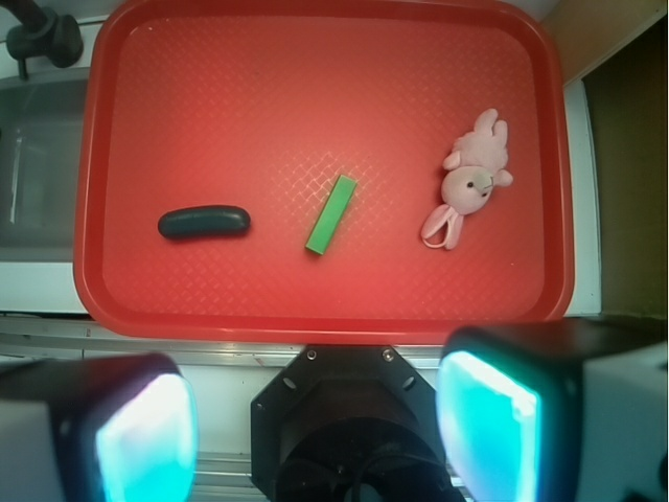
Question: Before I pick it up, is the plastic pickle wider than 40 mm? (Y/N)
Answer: N

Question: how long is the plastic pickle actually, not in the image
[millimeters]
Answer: 69

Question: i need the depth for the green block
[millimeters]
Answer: 255

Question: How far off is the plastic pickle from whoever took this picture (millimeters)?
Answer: 258

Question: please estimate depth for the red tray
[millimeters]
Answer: 273

